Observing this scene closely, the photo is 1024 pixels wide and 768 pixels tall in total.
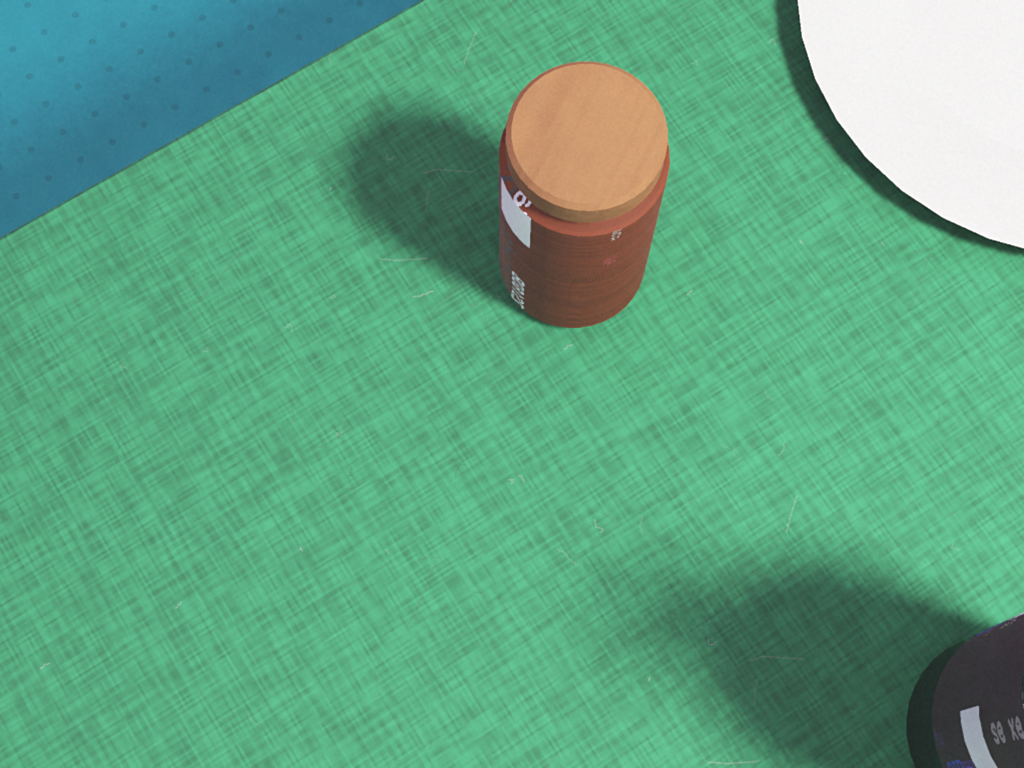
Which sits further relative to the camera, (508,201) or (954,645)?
(954,645)

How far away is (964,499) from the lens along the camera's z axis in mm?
668

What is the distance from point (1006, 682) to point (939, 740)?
0.087 meters

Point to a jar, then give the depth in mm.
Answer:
[580,192], 562 mm

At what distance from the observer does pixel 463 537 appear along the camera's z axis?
66.3 cm

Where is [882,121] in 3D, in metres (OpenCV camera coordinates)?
(0.157, -0.111, 0.697)

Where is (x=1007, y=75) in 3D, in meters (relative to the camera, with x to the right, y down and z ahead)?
(0.215, -0.134, 0.715)

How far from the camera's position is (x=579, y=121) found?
0.569 meters

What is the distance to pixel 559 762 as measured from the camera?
639 millimetres

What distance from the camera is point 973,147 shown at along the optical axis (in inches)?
27.62

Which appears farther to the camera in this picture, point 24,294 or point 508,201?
point 24,294

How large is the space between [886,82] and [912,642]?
23.8 centimetres

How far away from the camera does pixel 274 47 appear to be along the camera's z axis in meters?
1.688

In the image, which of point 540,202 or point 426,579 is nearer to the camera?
point 540,202

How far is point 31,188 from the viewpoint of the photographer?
5.396 feet

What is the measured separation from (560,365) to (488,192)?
8.3 centimetres

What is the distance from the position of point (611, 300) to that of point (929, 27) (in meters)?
0.198

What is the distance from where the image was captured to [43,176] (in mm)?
1648
